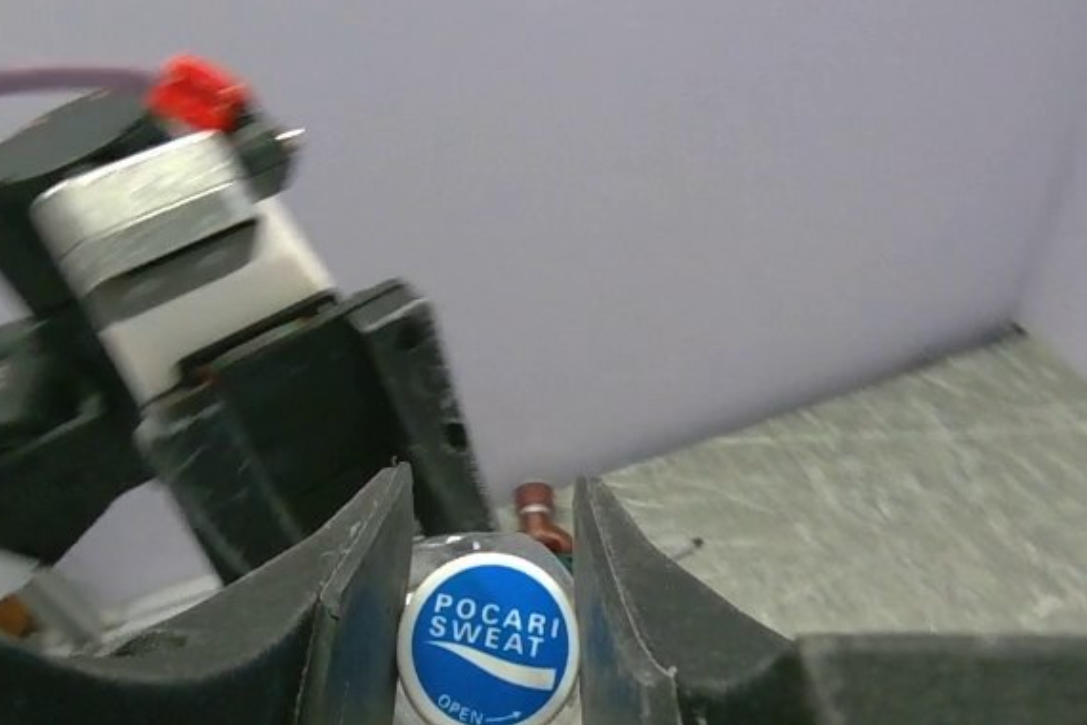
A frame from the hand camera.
If the robot exchanged the positions of the bottle cap located at x=485, y=624 and the red cap located at x=199, y=96, would the bottle cap located at x=485, y=624 appear on the right or left of the red cap located at x=199, y=96? -> Left
If things can only be pushed rightward in the camera's view, which of the red cap located at x=199, y=96 or the bottle cap located at x=485, y=624 should be pushed to widen the gap between them? -> The bottle cap
Would the red cap located at x=199, y=96 need a longer hook than the bottle cap located at x=485, y=624 to pull it in to the camera? -> Yes
If a background remover erased everything farther away than the nearer of the red cap located at x=199, y=96 and the bottle cap located at x=485, y=624, would the red cap located at x=199, y=96 be erased? -> Yes
If fog creeps into the image from the top edge, which of the bottle cap located at x=485, y=624 or the red cap located at x=199, y=96 is swallowed first? -> The red cap
If you crop this photo from the bottom edge upward, is the red cap located at x=199, y=96 the last of the two to be cut away, compared with the bottle cap located at x=485, y=624? -> Yes
